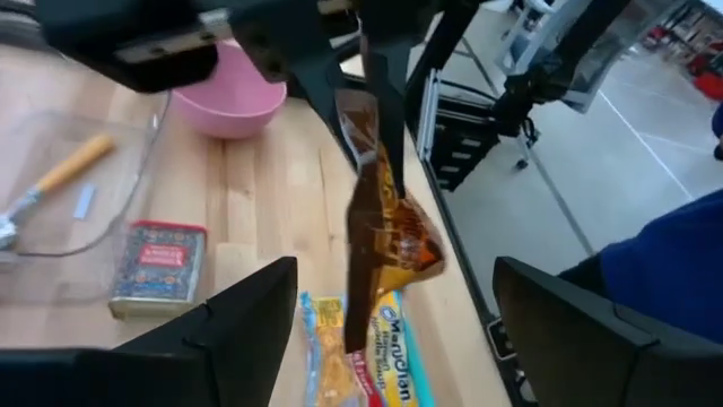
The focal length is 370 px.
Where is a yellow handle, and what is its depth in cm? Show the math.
Location: (98, 145)
Endpoints: (39, 190), (110, 137)
Span in pixels = sqrt((110 - 39)^2 + (190 - 137)^2) = 89 px
Actual span: about 9.0 cm
Distance from the camera = focal length * actual span / span in pixels = 370 * 9.0 / 89 = 37.4 cm
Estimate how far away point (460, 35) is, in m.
0.566
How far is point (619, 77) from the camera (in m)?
4.433
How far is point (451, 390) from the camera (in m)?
0.397
